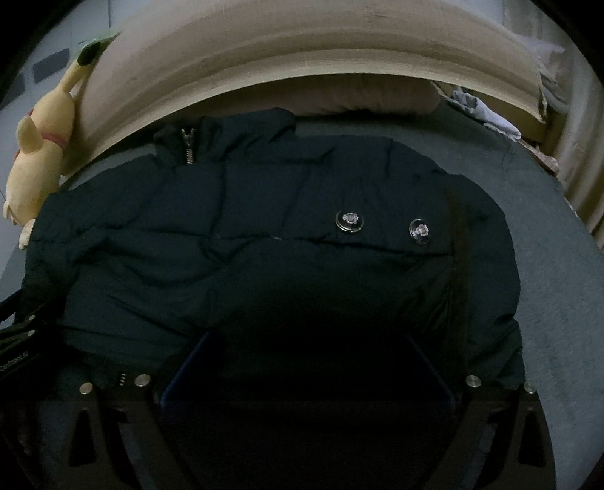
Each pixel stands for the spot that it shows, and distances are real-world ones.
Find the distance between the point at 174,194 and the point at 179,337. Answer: 10.4 cm.
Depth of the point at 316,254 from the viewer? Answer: 12.5 cm.
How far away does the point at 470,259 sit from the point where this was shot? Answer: 11.4 cm.
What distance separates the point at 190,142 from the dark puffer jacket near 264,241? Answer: 14.4 cm.
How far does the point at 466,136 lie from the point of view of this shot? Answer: 28.2 cm.
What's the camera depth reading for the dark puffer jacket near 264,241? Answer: 13.1 cm.
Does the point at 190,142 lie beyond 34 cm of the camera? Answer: No.
